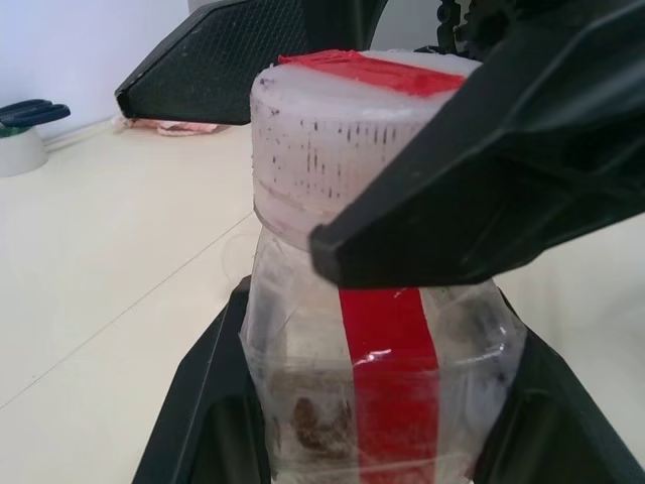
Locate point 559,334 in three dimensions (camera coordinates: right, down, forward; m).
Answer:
(0.174, 0.066, 0.294)

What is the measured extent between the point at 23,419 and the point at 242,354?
246 mm

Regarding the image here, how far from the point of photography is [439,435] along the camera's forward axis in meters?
0.060

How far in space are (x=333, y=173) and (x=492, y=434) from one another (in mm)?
46

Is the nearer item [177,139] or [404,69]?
[404,69]

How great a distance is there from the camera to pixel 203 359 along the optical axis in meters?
0.063

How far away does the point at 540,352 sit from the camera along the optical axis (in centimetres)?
6.4

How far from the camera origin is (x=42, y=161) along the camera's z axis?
56.0cm

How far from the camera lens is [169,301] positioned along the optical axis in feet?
1.044

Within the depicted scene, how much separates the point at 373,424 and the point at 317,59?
0.198ft

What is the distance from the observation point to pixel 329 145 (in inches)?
2.17

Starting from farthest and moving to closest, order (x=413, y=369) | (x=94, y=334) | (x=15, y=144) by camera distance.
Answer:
(x=15, y=144)
(x=94, y=334)
(x=413, y=369)

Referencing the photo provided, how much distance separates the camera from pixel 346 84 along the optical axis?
2.38 inches

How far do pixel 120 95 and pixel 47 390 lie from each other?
0.801 ft

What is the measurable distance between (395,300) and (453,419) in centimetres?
1.9

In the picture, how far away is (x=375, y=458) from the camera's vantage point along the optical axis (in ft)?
0.201

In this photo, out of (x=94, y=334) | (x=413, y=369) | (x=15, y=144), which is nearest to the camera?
(x=413, y=369)

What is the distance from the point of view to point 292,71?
2.58 inches

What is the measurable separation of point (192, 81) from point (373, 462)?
0.078m

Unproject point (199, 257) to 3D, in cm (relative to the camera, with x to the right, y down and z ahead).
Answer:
(-11.4, 1.2, 37.0)

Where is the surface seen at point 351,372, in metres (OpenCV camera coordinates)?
(0.004, 0.018, 0.058)

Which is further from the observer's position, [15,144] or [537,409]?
[15,144]
